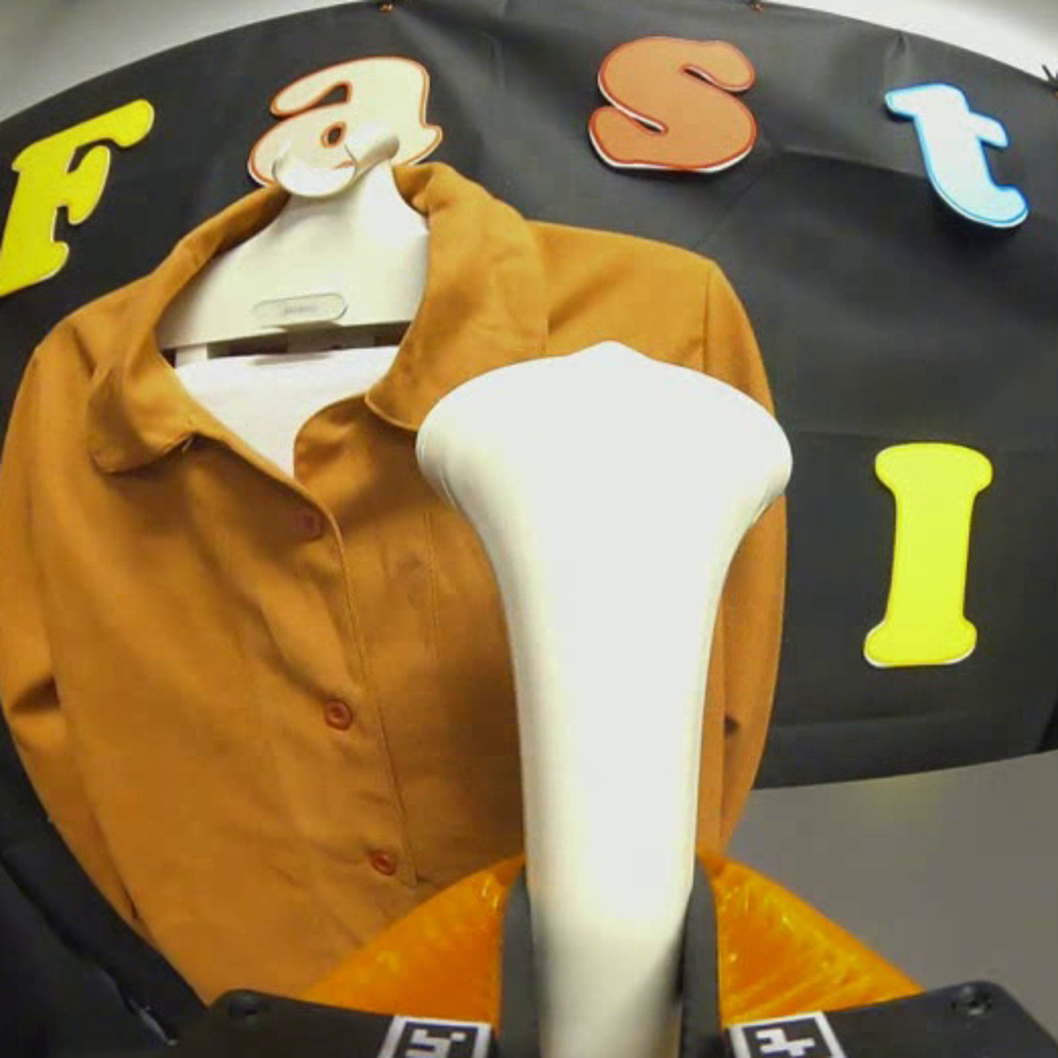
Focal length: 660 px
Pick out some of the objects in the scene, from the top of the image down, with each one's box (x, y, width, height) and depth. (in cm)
1. white clothes hanger: [158, 126, 270, 241], 26.9 cm
2. yellow letter I: [865, 442, 128, 225], 76.3 cm

